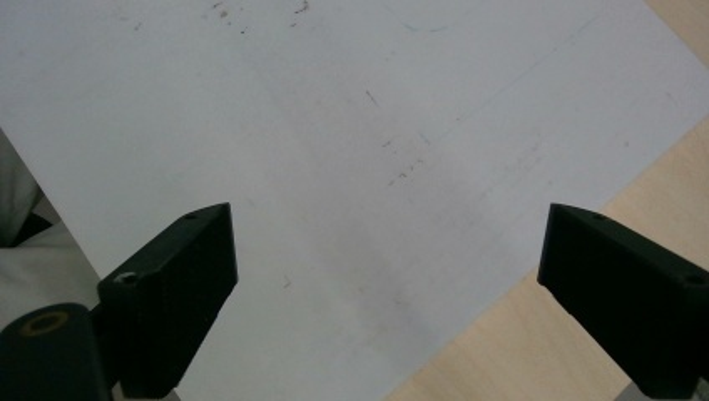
With pixel (216,234) set to zero depth, pixel (196,166) sits at 18.3 cm.
As the crow flies, the white mat seen at (335,126) to pixel (196,166) is 10.9 cm.
From the lens, the white mat seen at (335,126) is about 28.4 cm away.
Looking at pixel (122,206) and pixel (144,318), what sits nearer the lens is pixel (144,318).
